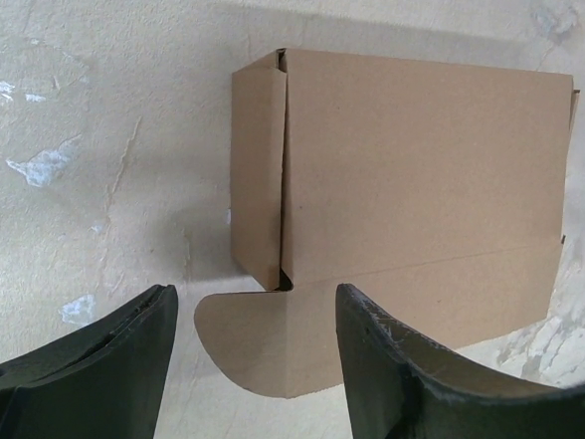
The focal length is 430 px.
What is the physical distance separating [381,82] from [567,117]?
12.7 centimetres

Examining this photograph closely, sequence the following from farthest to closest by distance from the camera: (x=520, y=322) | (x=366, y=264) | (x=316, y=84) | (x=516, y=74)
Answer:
1. (x=520, y=322)
2. (x=516, y=74)
3. (x=366, y=264)
4. (x=316, y=84)

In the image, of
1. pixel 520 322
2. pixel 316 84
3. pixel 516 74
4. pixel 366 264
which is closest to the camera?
pixel 316 84

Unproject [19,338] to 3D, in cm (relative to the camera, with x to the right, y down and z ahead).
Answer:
(-12.4, 5.4, 18.8)

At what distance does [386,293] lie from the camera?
0.19 metres

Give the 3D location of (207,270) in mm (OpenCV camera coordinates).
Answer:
(-44, 26, 221)

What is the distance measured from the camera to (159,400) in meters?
0.12

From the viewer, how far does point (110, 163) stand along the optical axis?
0.616 ft

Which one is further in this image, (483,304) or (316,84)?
(483,304)

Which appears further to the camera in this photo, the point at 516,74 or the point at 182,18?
the point at 516,74

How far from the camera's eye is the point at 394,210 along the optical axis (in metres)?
0.19

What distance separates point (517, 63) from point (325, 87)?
0.605ft

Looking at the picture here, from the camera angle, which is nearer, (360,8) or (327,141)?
(327,141)

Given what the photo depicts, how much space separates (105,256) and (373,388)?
148mm

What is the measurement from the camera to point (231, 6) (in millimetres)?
194

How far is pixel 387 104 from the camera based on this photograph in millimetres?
180

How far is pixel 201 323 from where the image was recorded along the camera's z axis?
17.1 centimetres

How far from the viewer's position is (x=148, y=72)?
0.608 feet

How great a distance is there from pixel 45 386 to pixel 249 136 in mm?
138

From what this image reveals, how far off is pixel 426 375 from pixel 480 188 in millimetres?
161

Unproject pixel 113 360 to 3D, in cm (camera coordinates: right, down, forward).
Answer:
(-3.7, 3.0, 8.8)

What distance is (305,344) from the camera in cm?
17.6

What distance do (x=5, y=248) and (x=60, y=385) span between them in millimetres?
141
